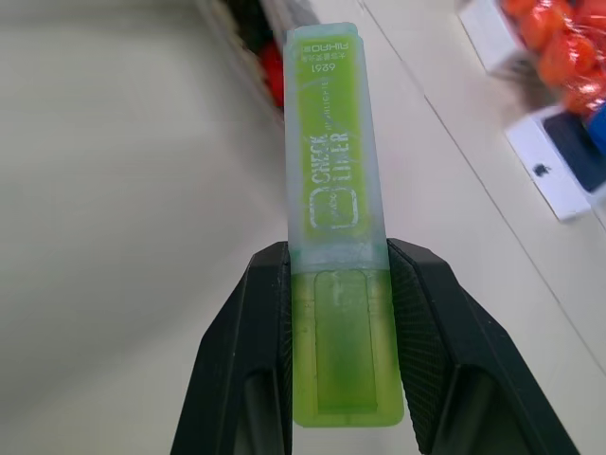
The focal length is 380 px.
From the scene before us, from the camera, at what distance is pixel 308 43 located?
11.0 cm

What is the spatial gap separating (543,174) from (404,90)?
14.5cm

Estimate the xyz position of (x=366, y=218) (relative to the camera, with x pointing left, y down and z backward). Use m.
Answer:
(-0.016, -0.002, -0.090)

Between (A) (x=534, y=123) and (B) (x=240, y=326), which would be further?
(A) (x=534, y=123)

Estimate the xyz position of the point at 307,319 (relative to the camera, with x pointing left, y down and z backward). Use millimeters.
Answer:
(-2, 20, -82)

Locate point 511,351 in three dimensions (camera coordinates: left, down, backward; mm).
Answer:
(-34, 20, -60)

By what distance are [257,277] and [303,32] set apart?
77 millimetres

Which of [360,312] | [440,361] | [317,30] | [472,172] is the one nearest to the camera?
[440,361]

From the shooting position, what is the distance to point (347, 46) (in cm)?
10.9

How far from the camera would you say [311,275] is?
0.280ft

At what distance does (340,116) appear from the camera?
101mm

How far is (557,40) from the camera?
1.018 ft

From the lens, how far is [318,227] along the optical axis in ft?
0.294

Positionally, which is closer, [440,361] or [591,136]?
[440,361]

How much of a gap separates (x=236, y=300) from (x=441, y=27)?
38.6cm

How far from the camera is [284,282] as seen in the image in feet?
0.251

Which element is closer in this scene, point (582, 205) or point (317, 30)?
point (317, 30)

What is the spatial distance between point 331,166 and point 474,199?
0.215m

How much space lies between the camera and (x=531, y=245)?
287mm

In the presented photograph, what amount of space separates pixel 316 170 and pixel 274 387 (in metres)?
0.054

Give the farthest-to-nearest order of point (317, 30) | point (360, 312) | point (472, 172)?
point (472, 172) → point (317, 30) → point (360, 312)

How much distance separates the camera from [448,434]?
0.063 m
